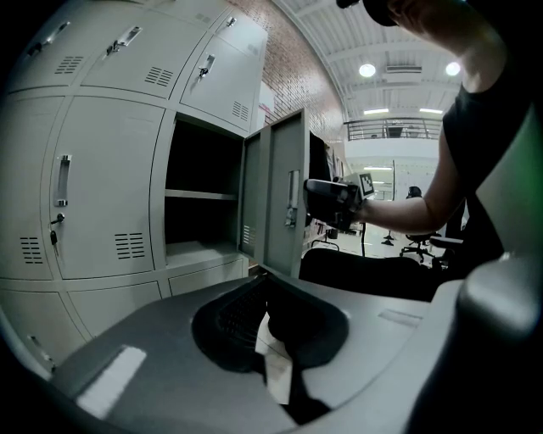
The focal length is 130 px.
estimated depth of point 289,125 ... 27.2 cm.
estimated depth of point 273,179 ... 31.5 cm.
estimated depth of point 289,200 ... 27.6 cm.
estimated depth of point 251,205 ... 39.0 cm.
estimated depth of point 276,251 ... 31.5 cm.
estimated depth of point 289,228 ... 28.2 cm.
